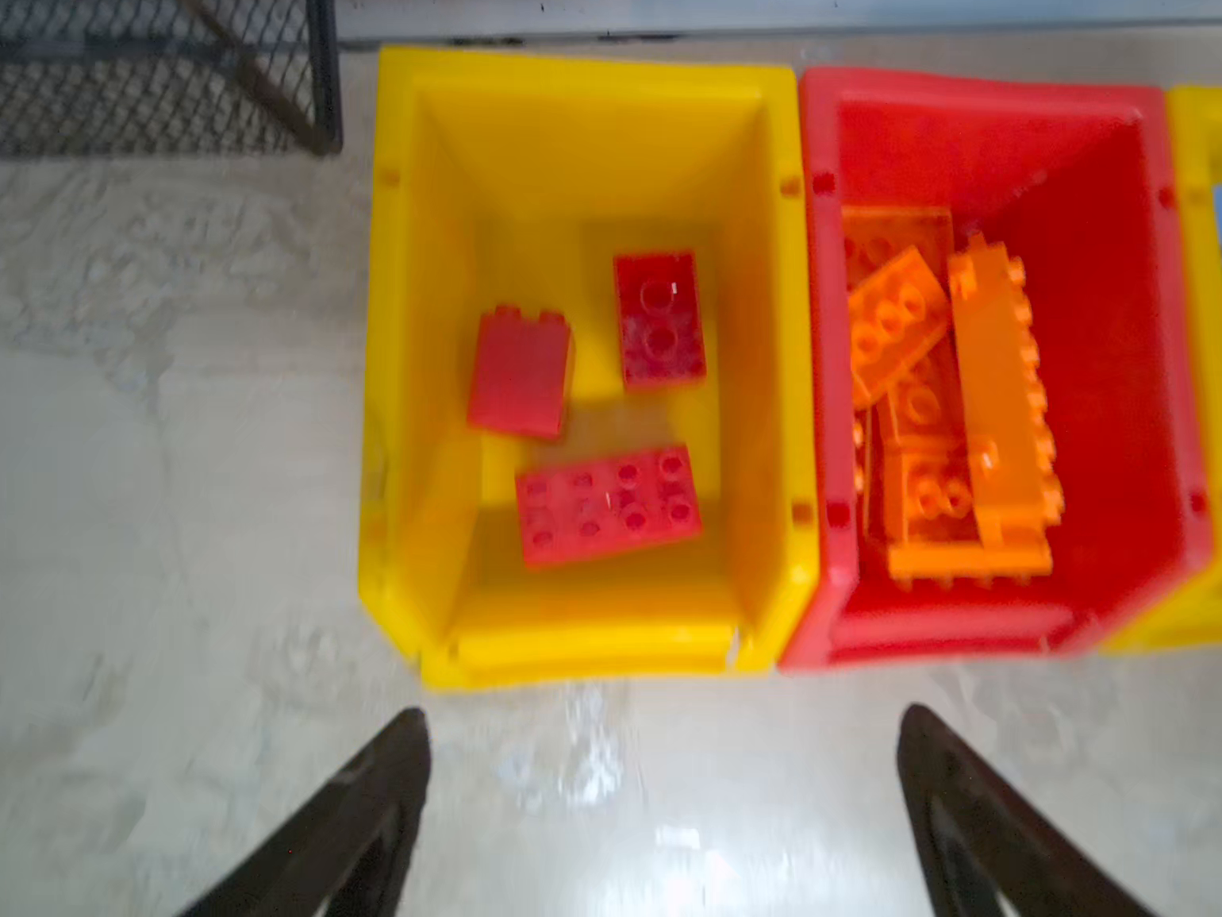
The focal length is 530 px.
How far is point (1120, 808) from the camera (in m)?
0.232
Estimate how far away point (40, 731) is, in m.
0.196
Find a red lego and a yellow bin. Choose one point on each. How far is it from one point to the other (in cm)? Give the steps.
Red lego: at (599, 508), depth ≈ 19.6 cm
Yellow bin: at (546, 167), depth ≈ 18.7 cm
Offset in the image plane ≈ 11.4 cm
Depth offset = 19.6 - 18.7 = 0.9 cm
Distance = √(offset in the image plane² + depth offset²) = √(11.4² + 0.9²) = 11.4 cm
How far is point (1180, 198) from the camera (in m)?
0.166
